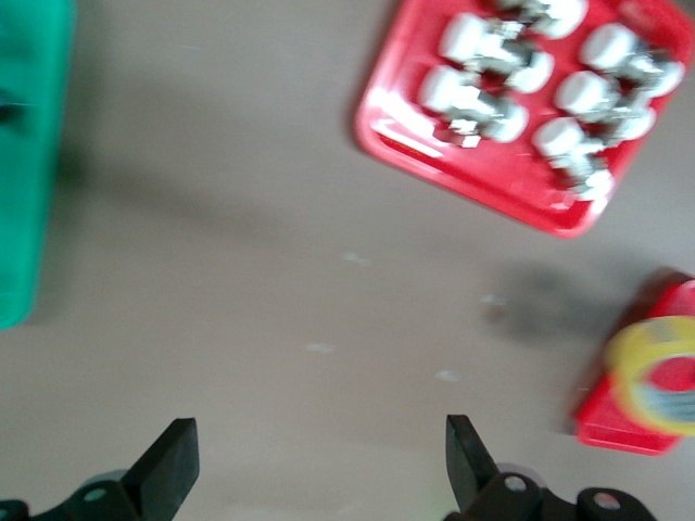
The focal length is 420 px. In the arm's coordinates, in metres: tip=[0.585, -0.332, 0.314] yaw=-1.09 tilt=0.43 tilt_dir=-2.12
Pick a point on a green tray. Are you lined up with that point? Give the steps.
Green tray: pixel (35, 26)
Spot straight below the gripper: (270, 196)
Gap right in the picture ≈ -0.172 m
Gap up in the picture ≈ 0.157 m
Picture right, in the arm's axes = (cos(yaw), sin(yaw)) = (cos(-1.09), sin(-1.09)) = (0.462, -0.887)
Picture up, in the arm's axes = (-sin(yaw), cos(yaw)) = (0.887, 0.462)
Move = gap right · picture right + gap up · picture up = -0.172 · (0.462, -0.887) + 0.157 · (0.887, 0.462) = (0.060, 0.225) m
Target = tip + move = (0.585, -0.332) + (0.060, 0.225) = (0.645, -0.107) m
Length of the move = √(0.060² + 0.225²) = 0.233 m
Lined up (within 0.02 m)? 0.233 ≥ 0.02, so no
